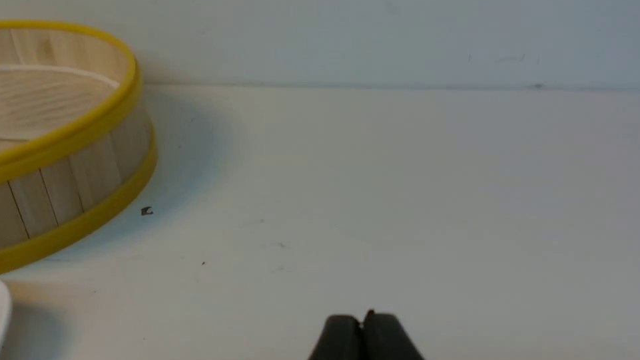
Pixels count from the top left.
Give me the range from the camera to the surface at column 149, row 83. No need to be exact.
That's 24 in.

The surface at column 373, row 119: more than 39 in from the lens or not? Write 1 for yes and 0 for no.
0

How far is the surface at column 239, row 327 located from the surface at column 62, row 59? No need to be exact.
I'd say 13 in.

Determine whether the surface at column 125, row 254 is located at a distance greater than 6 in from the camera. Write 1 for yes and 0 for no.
1

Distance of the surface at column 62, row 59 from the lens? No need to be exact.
Maybe 21 in.

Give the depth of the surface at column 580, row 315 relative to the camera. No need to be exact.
I'd say 13 in.

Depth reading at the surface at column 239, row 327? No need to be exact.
Maybe 13 in.

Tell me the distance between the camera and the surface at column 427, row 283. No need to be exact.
Close to 14 in.

